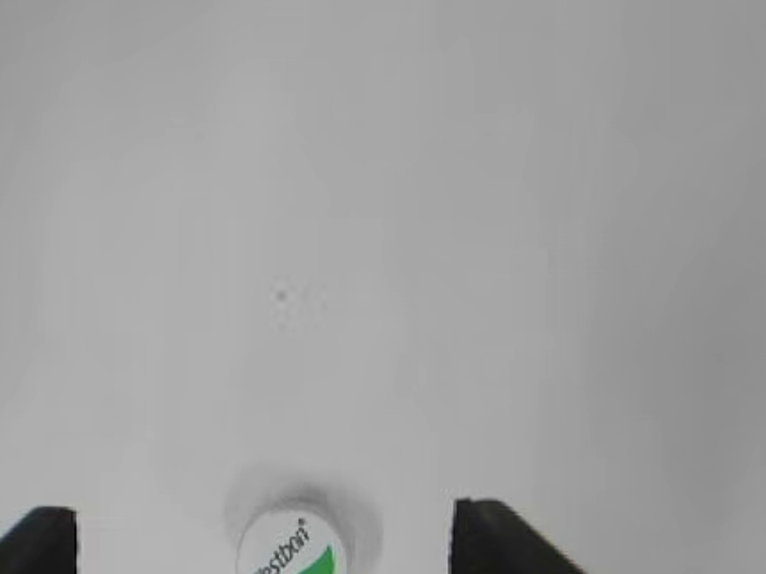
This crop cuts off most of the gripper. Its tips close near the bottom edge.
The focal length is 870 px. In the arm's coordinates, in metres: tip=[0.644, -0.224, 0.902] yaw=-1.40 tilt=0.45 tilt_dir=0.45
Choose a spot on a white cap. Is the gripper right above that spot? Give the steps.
White cap: pixel (292, 550)
Where the gripper would land: (315, 480)
Gap right in the image ≈ -0.006 m
Gap up in the image ≈ -0.018 m
Image right, in the arm's axes = (cos(yaw), sin(yaw)) = (cos(-1.40), sin(-1.40)) = (0.170, -0.985)
Image up, in the arm's axes = (-sin(yaw), cos(yaw)) = (0.985, 0.170)
Move = gap right * image right + gap up * image up = -0.006 * (0.170, -0.985) + (-0.018) * (0.985, 0.170) = (-0.019, 0.003) m
New position = tip + move = (0.644, -0.224) + (-0.019, 0.003) = (0.625, -0.221) m
Length of the move = sqrt((-0.019)^2 + 0.003^2) = 0.019 m
Lined up (within 0.02 m)? 0.019 < 0.02, so yes
